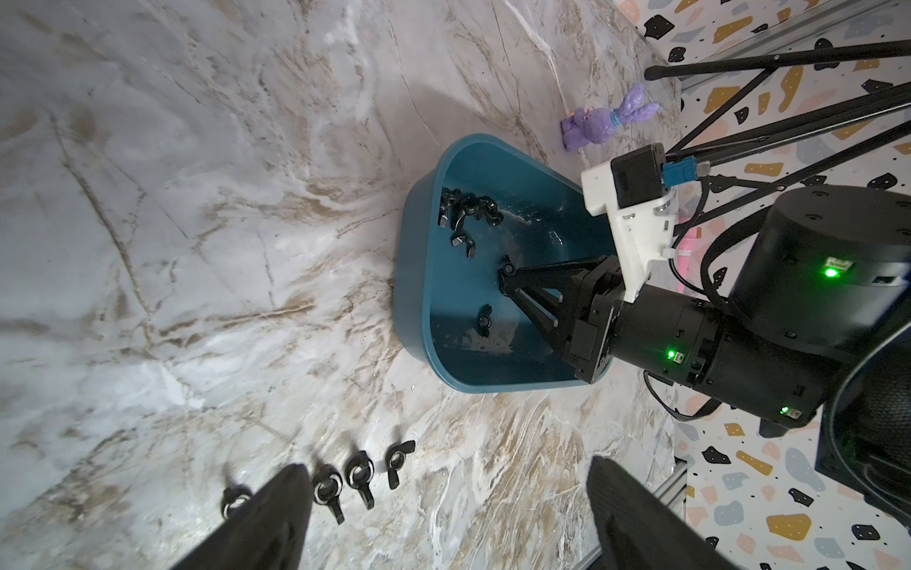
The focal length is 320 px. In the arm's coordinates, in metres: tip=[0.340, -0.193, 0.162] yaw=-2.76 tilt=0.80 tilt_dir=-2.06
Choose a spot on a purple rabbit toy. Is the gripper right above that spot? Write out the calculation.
Purple rabbit toy: pixel (590, 125)
Where the gripper would land: (310, 381)
Error right in the image ≈ 0.269 m
Error up in the image ≈ 0.224 m
Image right, in the arm's axes = (cos(yaw), sin(yaw)) = (cos(-2.76), sin(-2.76)) = (-0.928, -0.372)
Image up, in the arm's axes = (-sin(yaw), cos(yaw)) = (0.372, -0.928)
Move = error right × image right + error up × image up = 0.269 × (-0.928, -0.372) + 0.224 × (0.372, -0.928) = (-0.166, -0.308) m
New position = tip + move = (0.340, -0.193) + (-0.166, -0.308) = (0.174, -0.501) m
Distance to move = √((-0.166)² + (-0.308)²) = 0.350 m
Lined up (within 0.02 m)? 0.350 ≥ 0.02, so no
